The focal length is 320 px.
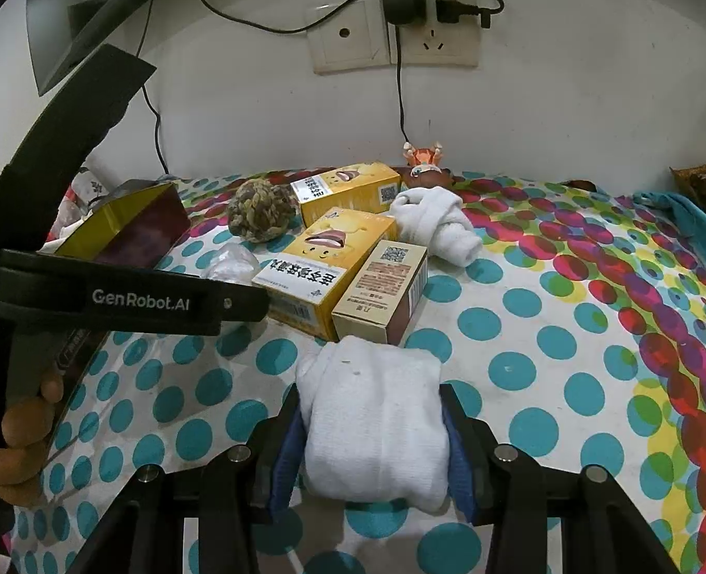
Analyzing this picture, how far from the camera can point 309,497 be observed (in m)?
0.110

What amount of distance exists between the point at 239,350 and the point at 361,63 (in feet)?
0.947

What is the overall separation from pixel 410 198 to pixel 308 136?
0.208 metres

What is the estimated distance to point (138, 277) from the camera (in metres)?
0.080

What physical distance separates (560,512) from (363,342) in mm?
91

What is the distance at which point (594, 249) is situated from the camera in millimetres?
194

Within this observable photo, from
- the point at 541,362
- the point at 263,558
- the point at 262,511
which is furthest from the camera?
the point at 541,362

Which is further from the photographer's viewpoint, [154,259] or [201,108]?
[201,108]

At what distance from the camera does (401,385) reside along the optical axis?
0.333 ft

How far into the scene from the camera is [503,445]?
74 mm

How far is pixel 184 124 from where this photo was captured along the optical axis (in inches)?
14.97

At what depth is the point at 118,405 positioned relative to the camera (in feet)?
0.514

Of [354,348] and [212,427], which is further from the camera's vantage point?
[212,427]

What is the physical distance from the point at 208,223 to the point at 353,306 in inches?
9.29

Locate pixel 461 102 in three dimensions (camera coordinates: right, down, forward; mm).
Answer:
(104, -187, 267)

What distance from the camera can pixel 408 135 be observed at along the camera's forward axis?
313mm

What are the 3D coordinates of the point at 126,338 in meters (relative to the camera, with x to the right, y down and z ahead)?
(-0.178, 0.036, 0.202)

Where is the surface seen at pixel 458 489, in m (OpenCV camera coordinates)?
(0.029, 0.056, 0.072)

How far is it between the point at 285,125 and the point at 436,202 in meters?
0.251

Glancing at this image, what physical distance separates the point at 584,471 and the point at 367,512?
83 mm

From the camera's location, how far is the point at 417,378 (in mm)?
104

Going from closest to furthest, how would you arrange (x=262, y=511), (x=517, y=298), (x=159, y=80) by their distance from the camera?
(x=262, y=511) → (x=517, y=298) → (x=159, y=80)
